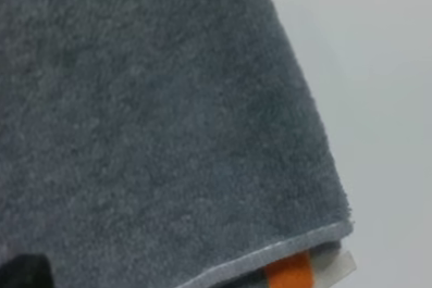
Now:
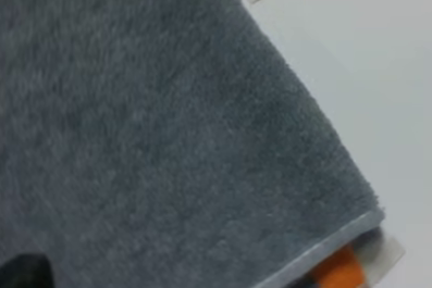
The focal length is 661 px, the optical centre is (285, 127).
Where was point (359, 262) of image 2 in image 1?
[312, 268]
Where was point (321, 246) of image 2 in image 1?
[284, 244]
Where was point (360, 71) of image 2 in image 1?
[359, 84]
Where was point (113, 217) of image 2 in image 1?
[84, 166]
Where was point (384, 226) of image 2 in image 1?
[345, 239]
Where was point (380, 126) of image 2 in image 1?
[363, 142]
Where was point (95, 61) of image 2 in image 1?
[105, 4]
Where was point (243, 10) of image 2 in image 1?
out of view
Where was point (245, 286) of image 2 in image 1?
[199, 266]
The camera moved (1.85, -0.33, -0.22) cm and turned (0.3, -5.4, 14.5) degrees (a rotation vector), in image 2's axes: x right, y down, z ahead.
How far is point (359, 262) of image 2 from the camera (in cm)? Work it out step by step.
In image 1: (312, 268)
Lens distortion: small
Corrected for the turn = (312, 268) rotated by (-0.3, 5.4, -14.5) degrees = (410, 254)
Parallax in x = 410 - 359 = 51 px
Pixels from centre = 410 - 285 = 125 px
Depth = (focal length × move right - pixels from centre × move ahead) / parallax = (661 × 1.85 - 125 × (-0.22)) / 51 = (1222.85 - (-27.5)) / 51 = 1250.35 / 51 = 24.5 cm
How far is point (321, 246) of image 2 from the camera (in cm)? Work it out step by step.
In image 1: (284, 244)
Lens distortion: small
Corrected for the turn = (284, 244) rotated by (-0.3, 5.4, -14.5) degrees = (376, 237)
Parallax in x = 376 - 321 = 55 px
Pixels from centre = 376 - 285 = 91 px
Depth = (focal length × move right - pixels from centre × move ahead) / parallax = (661 × 1.85 - 91 × (-0.22)) / 55 = (1222.85 - (-20.02)) / 55 = 1242.87 / 55 = 22.6 cm
